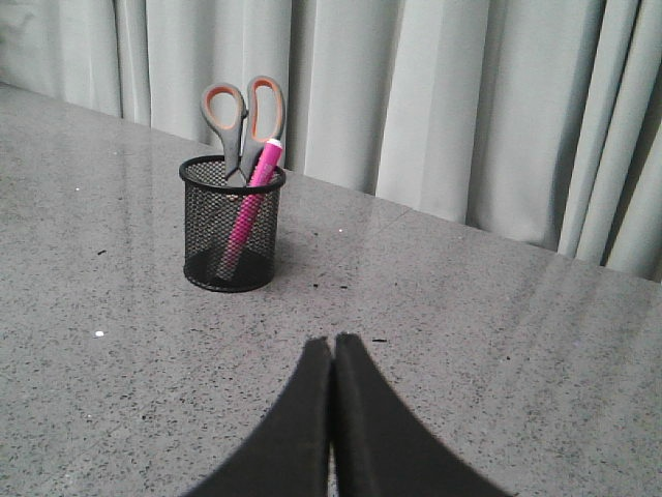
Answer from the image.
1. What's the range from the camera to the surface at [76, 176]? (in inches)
~24.8 in
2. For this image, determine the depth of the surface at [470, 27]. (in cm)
~58.8 cm
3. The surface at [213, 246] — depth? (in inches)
~17.1 in
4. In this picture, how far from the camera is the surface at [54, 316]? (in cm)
~37.6 cm
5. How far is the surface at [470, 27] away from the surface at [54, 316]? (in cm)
~51.5 cm
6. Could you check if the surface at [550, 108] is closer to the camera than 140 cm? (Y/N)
Y
